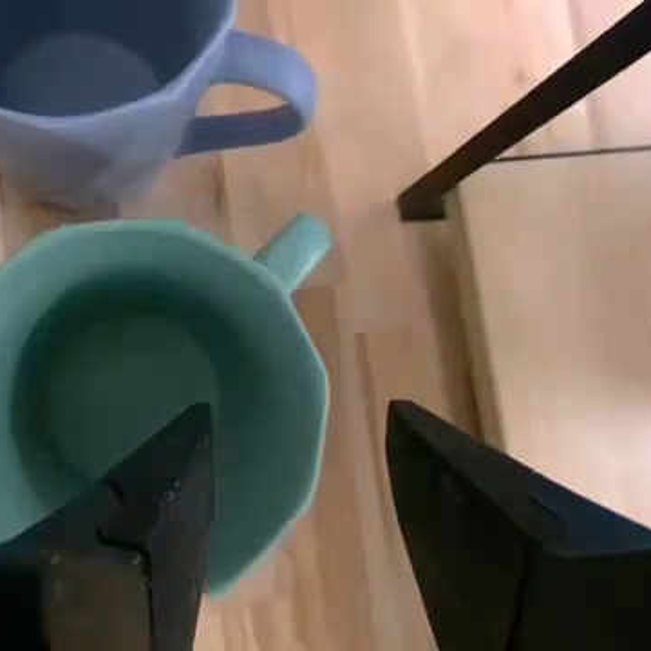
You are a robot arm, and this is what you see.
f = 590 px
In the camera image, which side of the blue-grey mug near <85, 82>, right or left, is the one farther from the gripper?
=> left
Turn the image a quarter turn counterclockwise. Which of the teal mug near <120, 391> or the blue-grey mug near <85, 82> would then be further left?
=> the blue-grey mug
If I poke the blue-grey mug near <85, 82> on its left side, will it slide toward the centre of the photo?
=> yes
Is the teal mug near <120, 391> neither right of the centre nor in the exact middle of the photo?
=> yes
